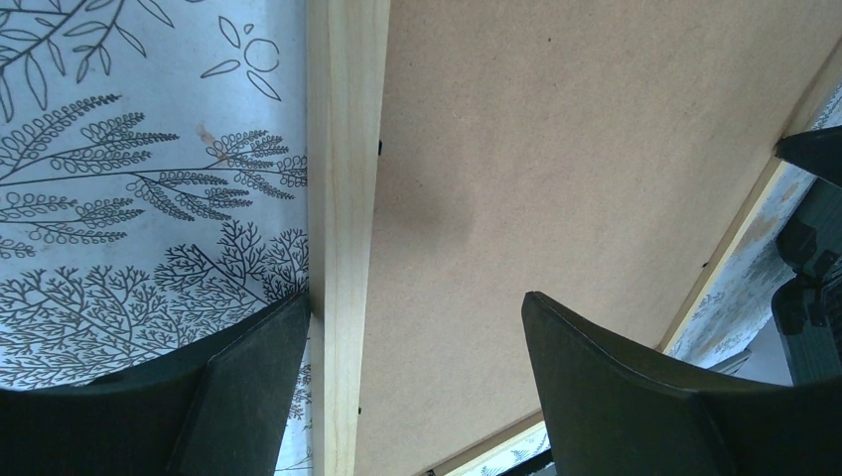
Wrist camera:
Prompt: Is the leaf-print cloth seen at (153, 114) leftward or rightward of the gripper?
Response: left

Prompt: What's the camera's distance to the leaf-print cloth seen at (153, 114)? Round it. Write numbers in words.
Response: ten centimetres

